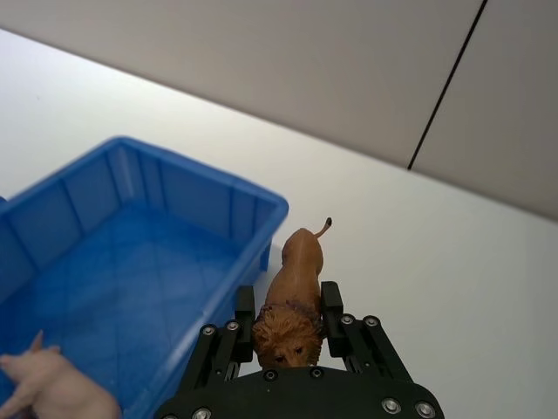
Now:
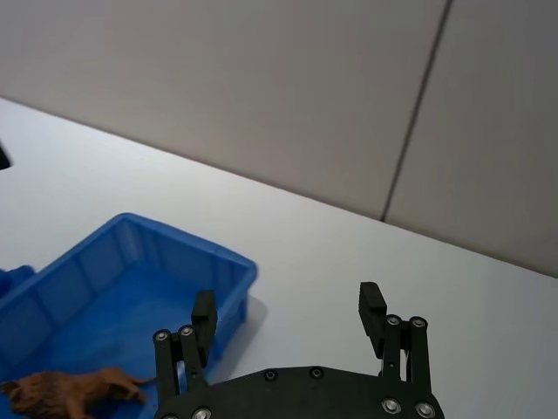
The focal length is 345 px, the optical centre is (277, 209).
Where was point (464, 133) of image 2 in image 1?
[524, 64]
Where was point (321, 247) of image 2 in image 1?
[345, 194]
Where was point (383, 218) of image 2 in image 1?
[410, 166]
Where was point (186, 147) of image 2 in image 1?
[185, 80]
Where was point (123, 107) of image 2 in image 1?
[111, 30]
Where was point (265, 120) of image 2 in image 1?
[283, 47]
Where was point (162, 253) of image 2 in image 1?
[166, 188]
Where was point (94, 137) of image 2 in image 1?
[77, 64]
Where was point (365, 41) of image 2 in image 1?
out of view
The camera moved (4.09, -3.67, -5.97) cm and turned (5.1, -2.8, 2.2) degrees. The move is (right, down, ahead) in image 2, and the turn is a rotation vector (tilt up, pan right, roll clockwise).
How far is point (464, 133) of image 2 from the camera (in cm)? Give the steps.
In image 1: (524, 64)
Lens distortion: small
Corrected for the turn = (524, 64) rotated by (-5.1, 2.8, -2.2) degrees = (536, 85)
Shift in x = 536 − 464 = 72 px
Pixels from centre = 536 − 277 = 259 px
Depth = (focal length × move right − pixels from centre × move ahead) ÷ shift = (345 × 4.09 − 259 × (-5.97)) ÷ 72 = (1411.05 − (-1546.23)) ÷ 72 = 2957.28 ÷ 72 = 41.1 cm
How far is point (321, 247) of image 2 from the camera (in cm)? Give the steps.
In image 1: (345, 194)
Lens distortion: small
Corrected for the turn = (345, 194) rotated by (-5.1, 2.8, -2.2) degrees = (363, 222)
Shift in x = 363 − 321 = 42 px
Pixels from centre = 363 − 277 = 86 px
Depth = (focal length × move right − pixels from centre × move ahead) ÷ shift = (345 × 4.09 − 86 × (-5.97)) ÷ 42 = (1411.05 − (-513.42)) ÷ 42 = 1924.47 ÷ 42 = 45.8 cm
